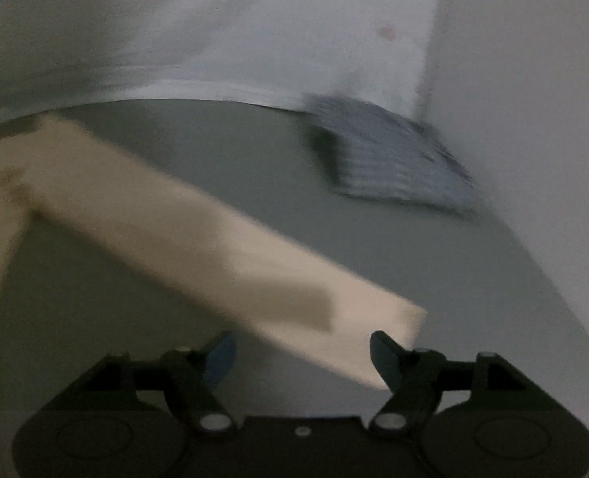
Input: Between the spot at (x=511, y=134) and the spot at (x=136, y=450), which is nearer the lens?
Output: the spot at (x=136, y=450)
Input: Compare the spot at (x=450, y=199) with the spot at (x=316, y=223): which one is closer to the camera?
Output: the spot at (x=316, y=223)
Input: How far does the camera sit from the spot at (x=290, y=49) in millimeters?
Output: ~478 mm
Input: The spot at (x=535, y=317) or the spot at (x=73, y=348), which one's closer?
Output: the spot at (x=73, y=348)
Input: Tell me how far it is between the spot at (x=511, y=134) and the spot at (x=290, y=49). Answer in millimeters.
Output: ~417 mm
